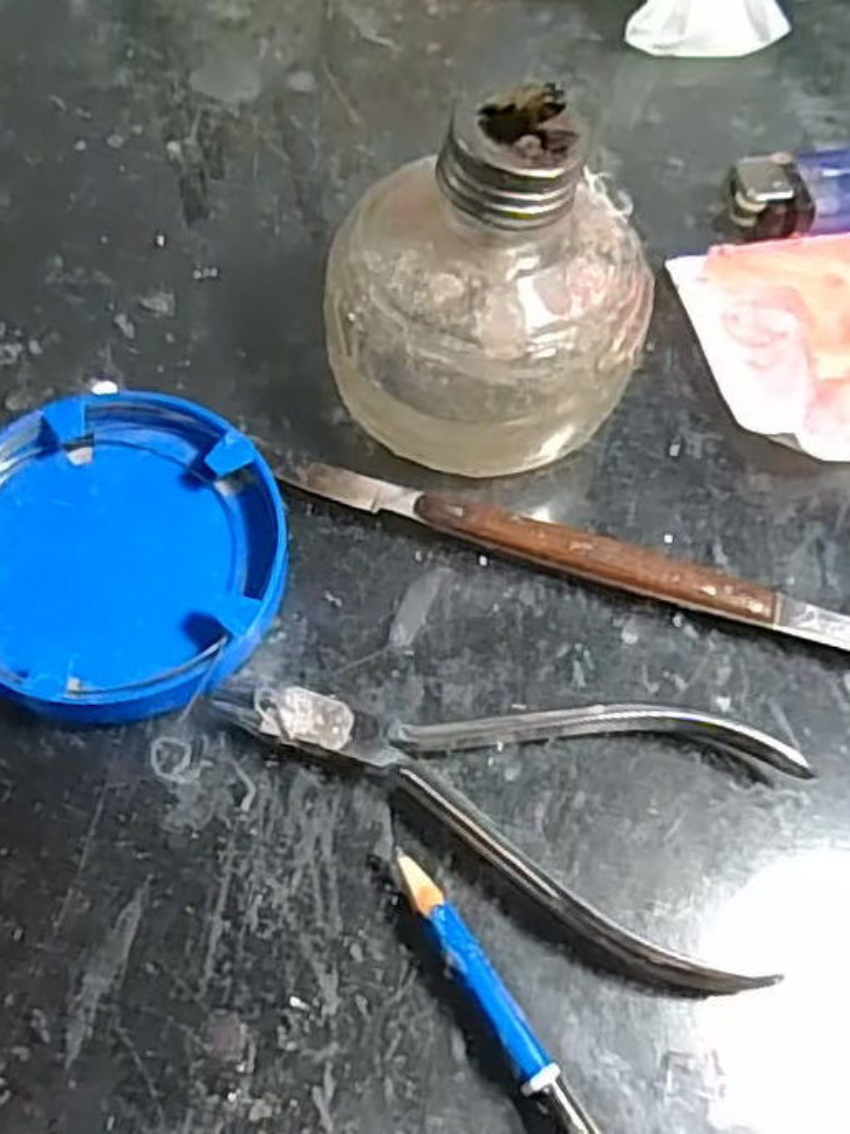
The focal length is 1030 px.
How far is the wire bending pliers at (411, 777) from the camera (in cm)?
22.1
